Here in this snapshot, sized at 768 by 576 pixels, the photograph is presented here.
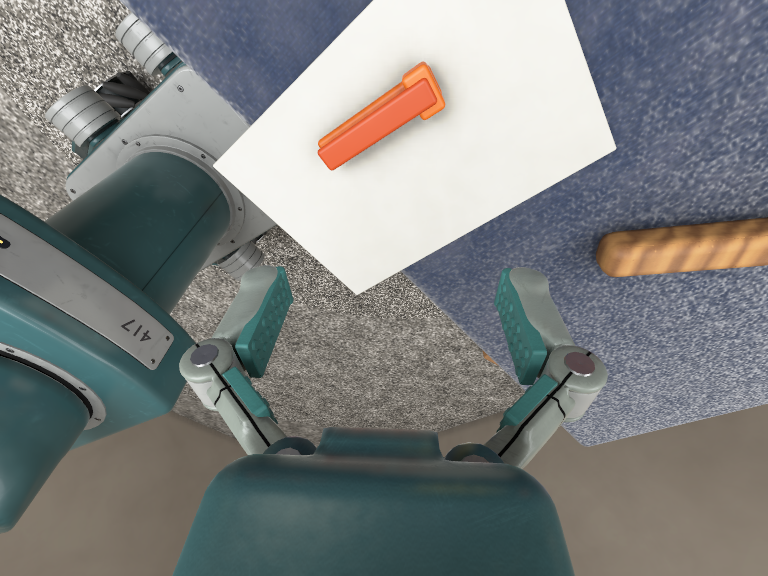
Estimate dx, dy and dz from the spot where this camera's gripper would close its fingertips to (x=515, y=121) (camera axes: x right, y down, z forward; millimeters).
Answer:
(92, -118, 134)

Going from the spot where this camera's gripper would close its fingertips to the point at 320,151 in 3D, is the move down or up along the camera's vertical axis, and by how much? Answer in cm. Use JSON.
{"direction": "up", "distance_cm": 9.6}

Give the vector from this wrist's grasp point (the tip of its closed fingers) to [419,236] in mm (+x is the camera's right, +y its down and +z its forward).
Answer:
(30, -46, 204)

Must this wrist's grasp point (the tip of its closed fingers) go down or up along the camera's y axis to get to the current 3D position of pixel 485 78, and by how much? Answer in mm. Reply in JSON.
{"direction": "up", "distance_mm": 139}

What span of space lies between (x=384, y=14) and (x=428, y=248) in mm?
180

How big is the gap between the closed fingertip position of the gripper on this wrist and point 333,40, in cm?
19.5

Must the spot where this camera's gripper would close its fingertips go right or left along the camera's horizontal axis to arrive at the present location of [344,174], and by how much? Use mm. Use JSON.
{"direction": "left", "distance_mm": 35}

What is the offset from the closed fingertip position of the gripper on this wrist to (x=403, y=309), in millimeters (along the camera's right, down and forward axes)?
(76, 89, 1306)

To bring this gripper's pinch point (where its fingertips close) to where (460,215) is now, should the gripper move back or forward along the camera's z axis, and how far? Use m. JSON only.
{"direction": "forward", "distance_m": 0.187}

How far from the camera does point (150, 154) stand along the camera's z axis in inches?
20.72

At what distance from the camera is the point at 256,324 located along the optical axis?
0.320 ft

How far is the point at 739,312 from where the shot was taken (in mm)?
374

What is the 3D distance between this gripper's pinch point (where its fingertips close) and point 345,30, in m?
0.192

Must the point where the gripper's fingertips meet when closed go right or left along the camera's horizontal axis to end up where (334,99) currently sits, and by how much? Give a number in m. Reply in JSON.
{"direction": "left", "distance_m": 0.038}

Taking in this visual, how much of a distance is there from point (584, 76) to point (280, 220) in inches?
10.03

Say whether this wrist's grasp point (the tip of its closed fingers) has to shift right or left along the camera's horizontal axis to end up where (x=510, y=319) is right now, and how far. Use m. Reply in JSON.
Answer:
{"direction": "right", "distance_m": 0.034}

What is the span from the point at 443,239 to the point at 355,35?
17.0 centimetres

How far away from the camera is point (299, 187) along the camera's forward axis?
0.296 meters

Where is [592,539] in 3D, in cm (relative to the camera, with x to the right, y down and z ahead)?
(80.8, 97.5, 136.6)

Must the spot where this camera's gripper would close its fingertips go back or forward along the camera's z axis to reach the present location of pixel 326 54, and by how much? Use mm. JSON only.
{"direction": "forward", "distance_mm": 111}
